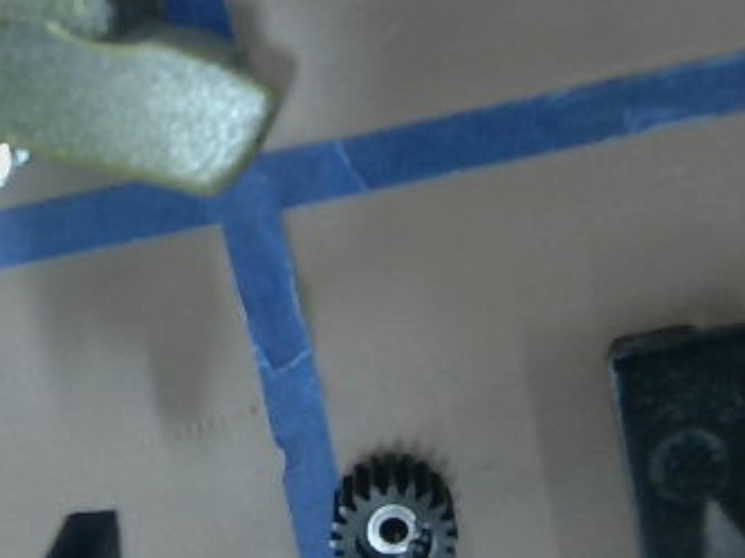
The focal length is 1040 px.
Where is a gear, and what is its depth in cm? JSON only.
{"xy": [393, 518], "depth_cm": 17.9}
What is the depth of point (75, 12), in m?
0.141
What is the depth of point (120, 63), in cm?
15.0
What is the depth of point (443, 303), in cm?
17.9
